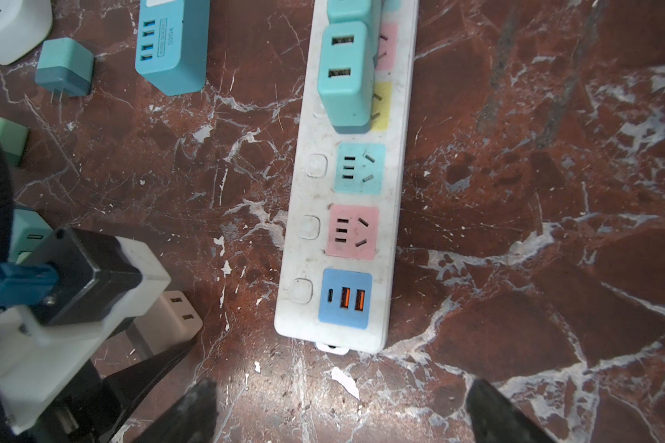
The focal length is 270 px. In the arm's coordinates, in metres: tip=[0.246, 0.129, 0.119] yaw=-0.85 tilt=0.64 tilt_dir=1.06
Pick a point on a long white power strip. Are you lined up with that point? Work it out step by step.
Long white power strip: at (337, 269)
Going straight down, the gripper lands at: (367, 338)
Offset right in the image ~ -0.019 m
Offset up in the image ~ 0.042 m
Image right, in the arm's axes = (cos(yaw), sin(yaw)) = (cos(-0.85), sin(-0.85)) = (0.660, -0.751)
Image up, in the arm's axes = (-sin(yaw), cos(yaw)) = (0.751, 0.660)
Move = offset right * image right + offset up * image up = -0.019 * (0.660, -0.751) + 0.042 * (0.751, 0.660) = (0.019, 0.042) m
Goal = tip + move = (0.246, 0.129) + (0.019, 0.042) = (0.265, 0.171) m
Distance to move = sqrt(0.019**2 + 0.042**2) = 0.046 m
Lined up (within 0.02 m)? 0.046 >= 0.02, so no
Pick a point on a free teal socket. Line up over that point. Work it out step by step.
Free teal socket: at (361, 159)
Going straight down, the gripper lands at: (367, 338)
Offset right in the image ~ -0.001 m
Offset up in the image ~ 0.114 m
Image right, in the arm's axes = (cos(yaw), sin(yaw)) = (cos(-0.85), sin(-0.85)) = (0.660, -0.751)
Image up, in the arm's axes = (-sin(yaw), cos(yaw)) = (0.751, 0.660)
Move = offset right * image right + offset up * image up = -0.001 * (0.660, -0.751) + 0.114 * (0.751, 0.660) = (0.085, 0.076) m
Goal = tip + move = (0.246, 0.129) + (0.085, 0.076) = (0.331, 0.205) m
Distance to move = sqrt(0.085**2 + 0.076**2) = 0.114 m
Lined up to begin with (within 0.02 m)? 0.114 >= 0.02, so no
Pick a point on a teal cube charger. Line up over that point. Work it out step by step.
Teal cube charger: at (173, 23)
Going straight down, the gripper lands at: (367, 338)
Offset right in the image ~ -0.165 m
Offset up in the image ~ 0.247 m
Image right, in the arm's axes = (cos(yaw), sin(yaw)) = (cos(-0.85), sin(-0.85)) = (0.660, -0.751)
Image up, in the arm's axes = (-sin(yaw), cos(yaw)) = (0.751, 0.660)
Move = offset right * image right + offset up * image up = -0.165 * (0.660, -0.751) + 0.247 * (0.751, 0.660) = (0.077, 0.287) m
Goal = tip + move = (0.246, 0.129) + (0.077, 0.287) = (0.323, 0.416) m
Distance to move = sqrt(0.077**2 + 0.287**2) = 0.297 m
Lined up to begin with (within 0.02 m)? 0.297 >= 0.02, so no
